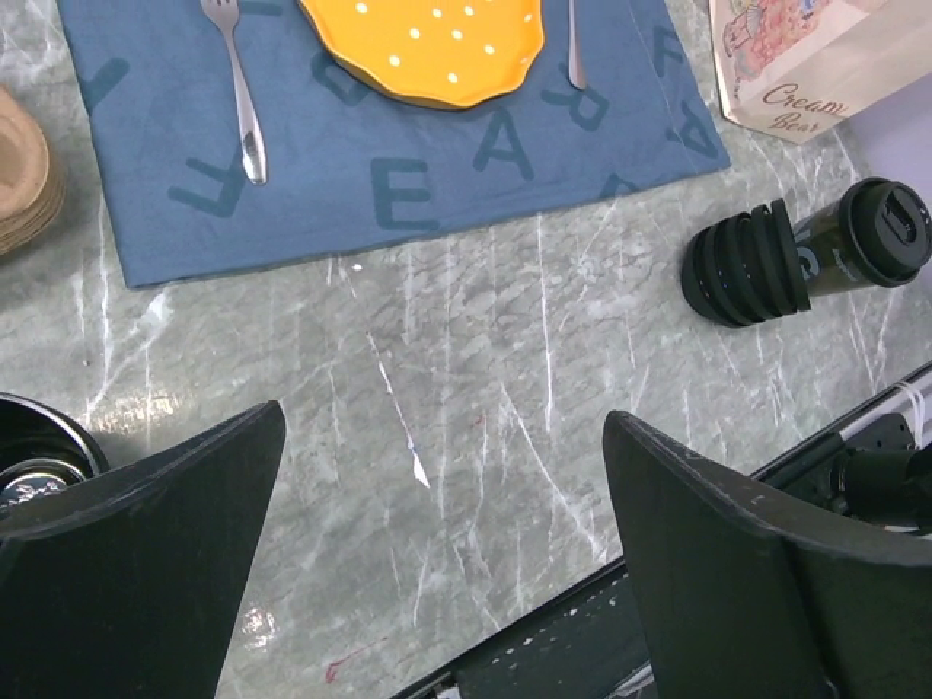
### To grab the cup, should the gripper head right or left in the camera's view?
left

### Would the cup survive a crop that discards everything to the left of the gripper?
no

